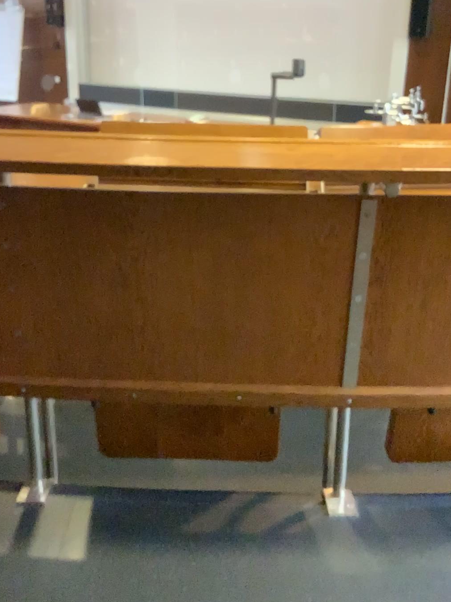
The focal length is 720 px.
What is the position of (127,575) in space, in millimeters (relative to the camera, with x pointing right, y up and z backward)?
(-179, -498, -1355)

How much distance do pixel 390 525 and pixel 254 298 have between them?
55 centimetres

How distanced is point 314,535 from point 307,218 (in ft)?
2.09

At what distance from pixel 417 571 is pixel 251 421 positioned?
0.45 meters

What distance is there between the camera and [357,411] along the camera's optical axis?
6.82 feet

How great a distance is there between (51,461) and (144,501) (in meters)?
0.43

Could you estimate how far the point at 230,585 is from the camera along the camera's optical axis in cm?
134

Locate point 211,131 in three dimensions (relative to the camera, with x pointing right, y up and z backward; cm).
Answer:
(-2, 29, -120)

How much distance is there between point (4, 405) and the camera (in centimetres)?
214

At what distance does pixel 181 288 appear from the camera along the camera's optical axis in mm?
1357

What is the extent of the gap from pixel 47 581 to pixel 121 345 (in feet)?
1.45

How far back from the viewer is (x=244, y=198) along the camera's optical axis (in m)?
1.26

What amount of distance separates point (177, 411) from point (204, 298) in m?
0.36

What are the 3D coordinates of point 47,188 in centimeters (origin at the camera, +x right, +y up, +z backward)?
(-33, 21, -131)

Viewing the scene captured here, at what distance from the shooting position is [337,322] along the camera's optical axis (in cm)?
138

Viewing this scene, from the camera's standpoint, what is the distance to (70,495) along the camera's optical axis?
1.56m

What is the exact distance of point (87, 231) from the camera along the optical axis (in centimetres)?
131

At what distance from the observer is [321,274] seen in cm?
133
